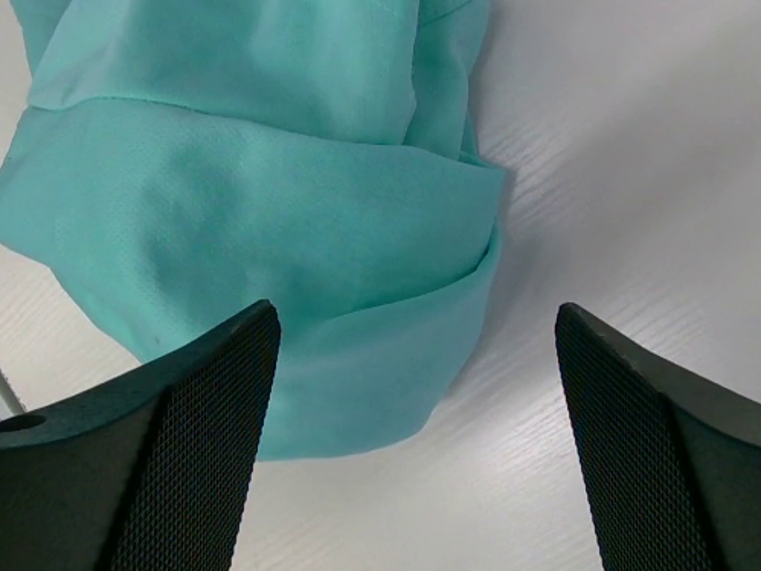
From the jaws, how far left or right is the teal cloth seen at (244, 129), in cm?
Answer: Roughly 5.2 cm left for the teal cloth seen at (244, 129).
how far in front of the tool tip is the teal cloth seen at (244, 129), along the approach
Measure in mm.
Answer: 61 mm.
